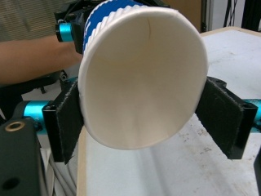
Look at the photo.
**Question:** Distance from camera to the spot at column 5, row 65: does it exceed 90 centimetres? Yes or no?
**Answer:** no

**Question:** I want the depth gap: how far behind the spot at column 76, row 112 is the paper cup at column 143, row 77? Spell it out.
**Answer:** six centimetres

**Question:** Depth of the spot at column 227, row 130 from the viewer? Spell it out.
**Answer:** eight centimetres

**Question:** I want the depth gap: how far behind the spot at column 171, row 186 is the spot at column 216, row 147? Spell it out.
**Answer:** three centimetres

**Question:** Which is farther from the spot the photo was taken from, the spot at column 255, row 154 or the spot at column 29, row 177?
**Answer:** the spot at column 255, row 154

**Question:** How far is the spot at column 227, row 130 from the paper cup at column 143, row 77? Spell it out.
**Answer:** eight centimetres

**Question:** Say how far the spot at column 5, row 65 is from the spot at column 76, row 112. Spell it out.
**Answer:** thirty-seven centimetres

